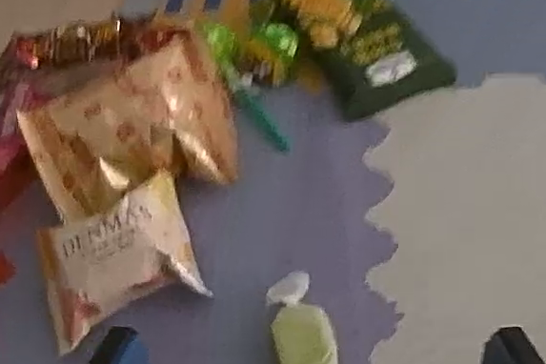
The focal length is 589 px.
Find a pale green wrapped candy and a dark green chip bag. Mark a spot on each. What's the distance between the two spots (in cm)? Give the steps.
Pale green wrapped candy: at (304, 343), depth ~ 17.3 cm
Dark green chip bag: at (368, 51), depth ~ 24.7 cm
Difference across the image ~ 10.7 cm
Depth difference = 24.7 - 17.3 = 7.4 cm
Total distance = sqrt(difference across the image**2 + depth difference**2) = sqrt(10.7**2 + 7.4**2) = 13.0 cm
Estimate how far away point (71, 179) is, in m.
0.212
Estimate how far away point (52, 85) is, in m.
0.262
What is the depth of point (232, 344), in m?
0.185
